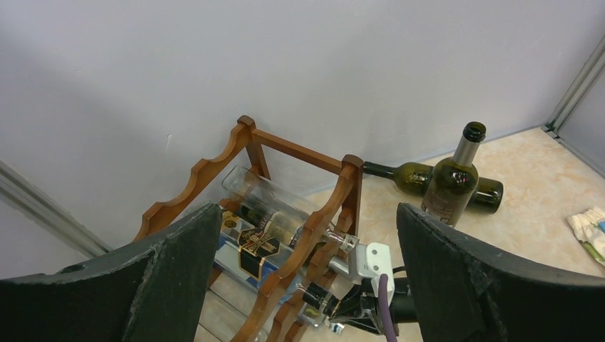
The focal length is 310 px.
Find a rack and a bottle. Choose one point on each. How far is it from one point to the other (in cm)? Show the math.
Rack: at (248, 138), depth ≈ 54.1 cm
Bottle: at (454, 178), depth ≈ 49.8 cm
Gap across the image ≈ 34.9 cm
Depth gap = 54.1 − 49.8 = 4.3 cm
Distance = √(gap across the image² + depth gap²) = √(34.9² + 4.3²) = 35.2 cm
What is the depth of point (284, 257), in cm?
45.4
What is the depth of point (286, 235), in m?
0.59
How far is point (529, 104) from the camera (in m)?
0.77
